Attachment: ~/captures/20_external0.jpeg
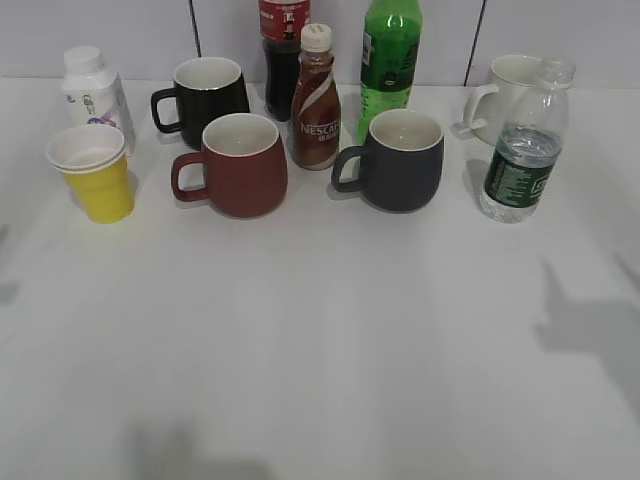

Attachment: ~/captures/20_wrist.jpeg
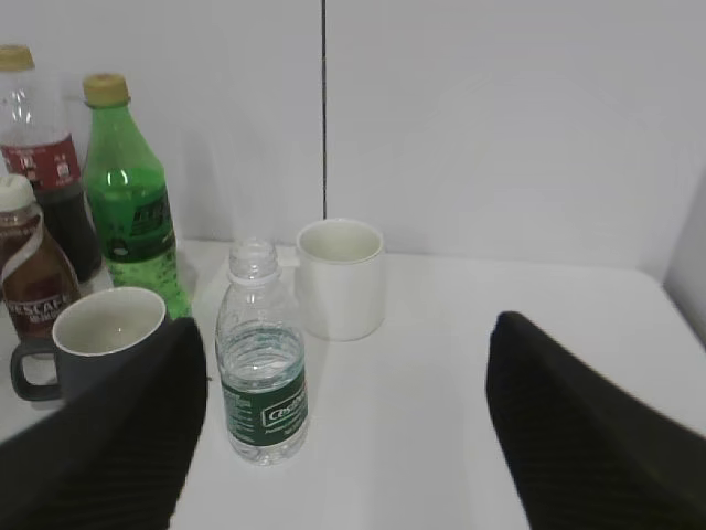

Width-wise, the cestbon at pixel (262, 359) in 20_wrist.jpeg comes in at 5.4 centimetres.
